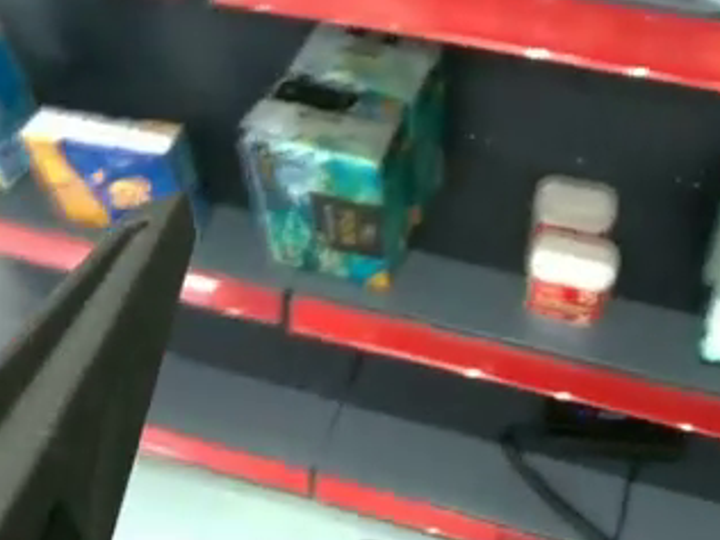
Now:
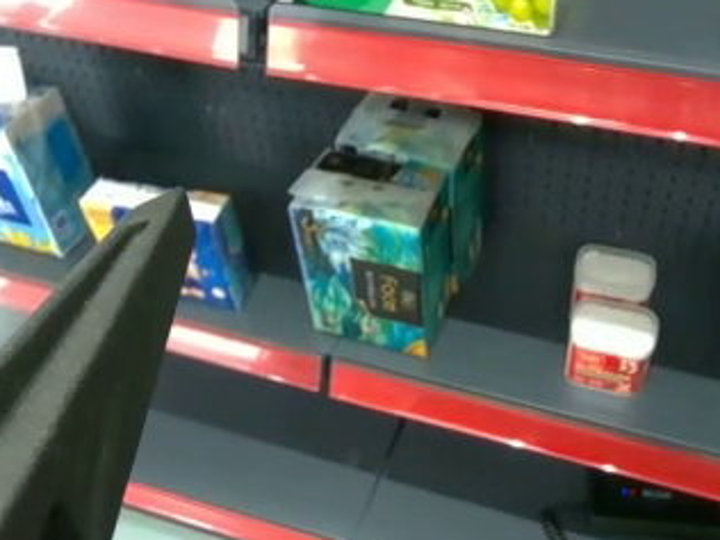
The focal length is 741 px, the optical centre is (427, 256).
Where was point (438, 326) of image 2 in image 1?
[399, 259]
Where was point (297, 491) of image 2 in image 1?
[260, 418]
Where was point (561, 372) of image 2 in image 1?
[521, 303]
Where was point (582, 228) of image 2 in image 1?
[543, 155]
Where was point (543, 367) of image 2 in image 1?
[503, 298]
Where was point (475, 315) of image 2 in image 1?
[435, 246]
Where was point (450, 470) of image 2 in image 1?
[412, 396]
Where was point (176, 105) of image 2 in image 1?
[122, 27]
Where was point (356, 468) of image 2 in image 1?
[319, 395]
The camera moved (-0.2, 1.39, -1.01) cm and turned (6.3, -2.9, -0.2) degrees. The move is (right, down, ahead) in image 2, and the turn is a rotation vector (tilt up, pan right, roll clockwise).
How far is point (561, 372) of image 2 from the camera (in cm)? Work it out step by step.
In image 1: (521, 303)
Lens distortion: small
Without the rotation = (521, 303) rotated by (-6.3, 2.9, 0.2) degrees = (561, 387)
Parallax in y = 387 − 372 = 15 px
Pixels from centre = 387 − 256 = 131 px
Depth = (focal length × move down − pixels from centre × move ahead) / parallax = (741 × 1.39 − 131 × (-1.01)) / 15 = (1029.99 − (-132.31)) / 15 = 1162.3 / 15 = 77.5 cm
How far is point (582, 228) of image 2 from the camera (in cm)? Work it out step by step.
In image 1: (543, 155)
Lens distortion: small
Without the rotation = (543, 155) rotated by (-6.3, 2.9, 0.2) degrees = (581, 237)
Parallax in y = 237 − 228 = 9 px, too small to triangulate
Depth by eye ≈ 86.0 cm
